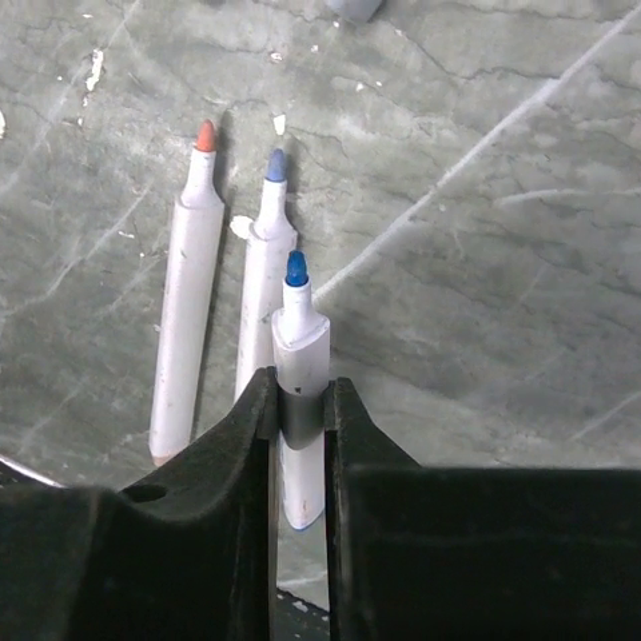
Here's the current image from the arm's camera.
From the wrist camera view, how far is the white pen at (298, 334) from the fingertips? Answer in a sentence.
The white pen at (298, 334) is located 2.7 centimeters from the end effector's fingertips.
